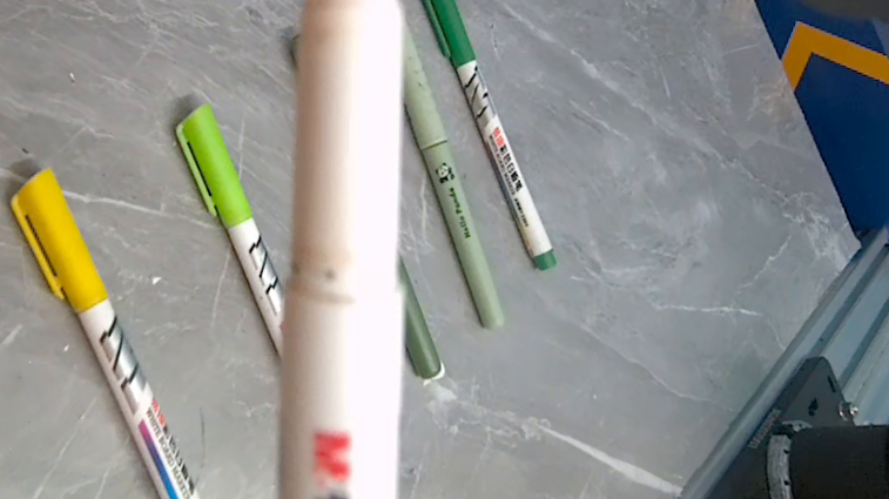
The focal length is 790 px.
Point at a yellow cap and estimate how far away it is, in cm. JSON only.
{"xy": [40, 202], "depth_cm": 23.8}
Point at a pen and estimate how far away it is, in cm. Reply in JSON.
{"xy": [439, 1], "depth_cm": 38.1}
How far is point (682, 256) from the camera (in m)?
0.465
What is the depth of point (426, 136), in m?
0.351
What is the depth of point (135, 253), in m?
0.263
